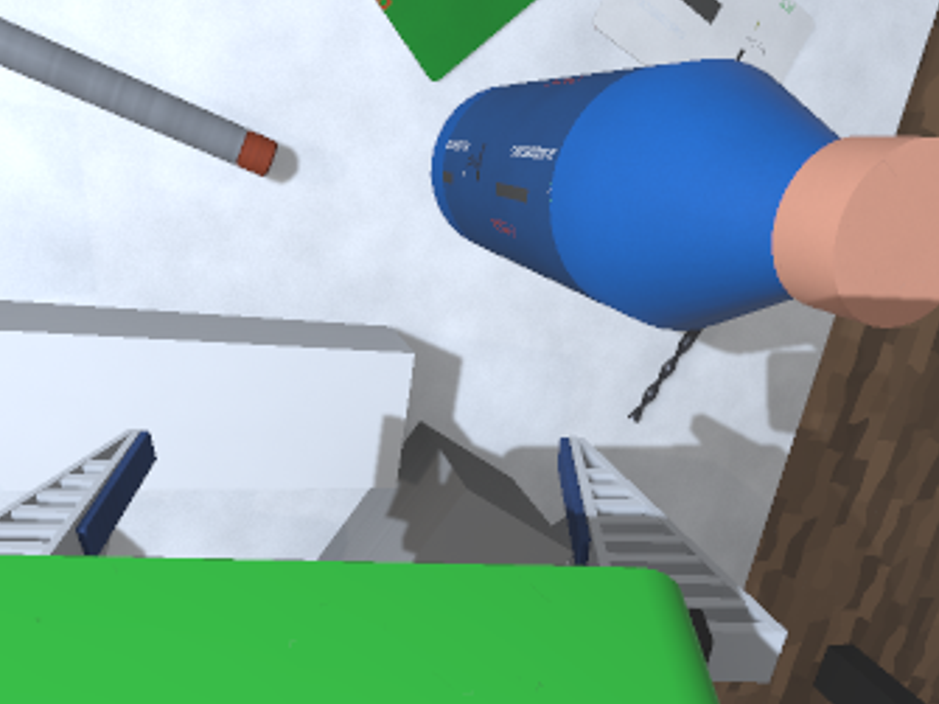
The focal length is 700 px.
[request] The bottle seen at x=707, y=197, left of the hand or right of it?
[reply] right
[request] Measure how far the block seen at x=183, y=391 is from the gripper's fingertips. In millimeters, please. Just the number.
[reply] 105
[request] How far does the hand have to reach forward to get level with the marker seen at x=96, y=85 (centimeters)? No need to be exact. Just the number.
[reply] 11
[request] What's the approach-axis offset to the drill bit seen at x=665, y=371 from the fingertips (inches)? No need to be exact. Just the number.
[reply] 6
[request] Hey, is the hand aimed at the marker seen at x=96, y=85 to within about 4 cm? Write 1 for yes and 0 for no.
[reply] 0
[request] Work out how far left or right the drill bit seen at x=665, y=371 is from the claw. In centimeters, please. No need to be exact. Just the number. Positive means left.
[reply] -11
